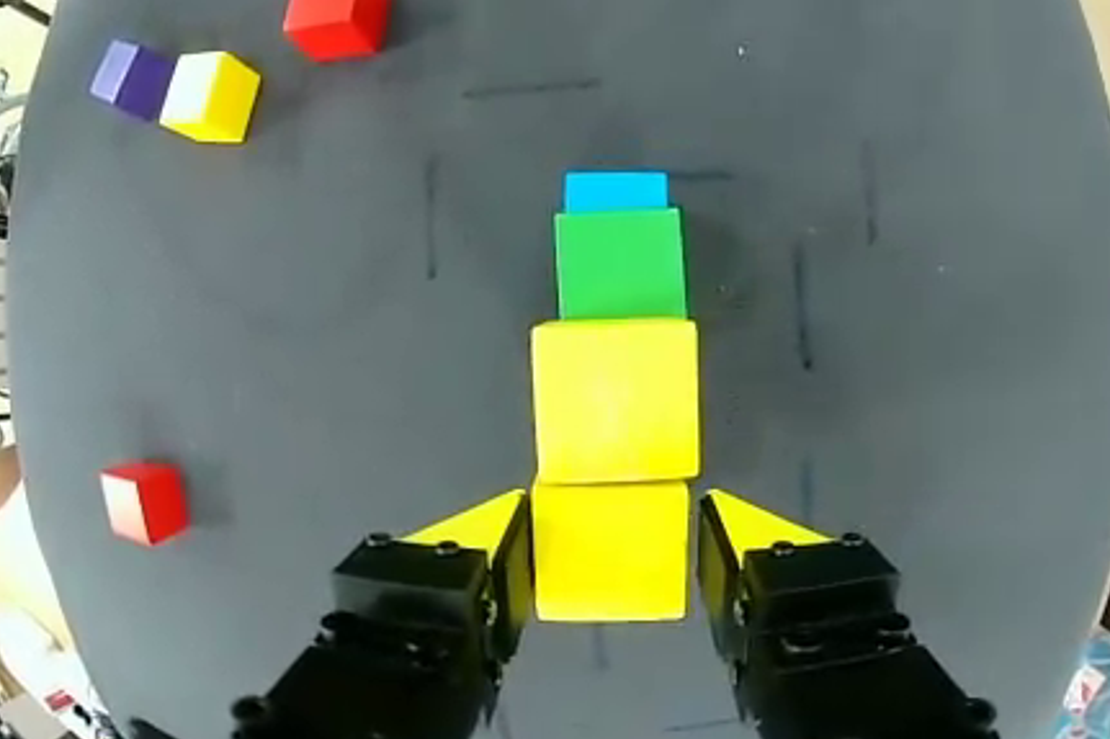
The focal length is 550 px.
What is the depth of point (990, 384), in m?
0.20
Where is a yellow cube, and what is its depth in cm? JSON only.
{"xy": [614, 382], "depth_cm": 9.7}
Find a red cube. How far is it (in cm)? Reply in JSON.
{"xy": [341, 3], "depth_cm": 15.4}
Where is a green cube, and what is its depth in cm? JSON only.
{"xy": [621, 269], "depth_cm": 12.8}
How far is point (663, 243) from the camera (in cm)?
12.9
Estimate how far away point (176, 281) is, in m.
0.17
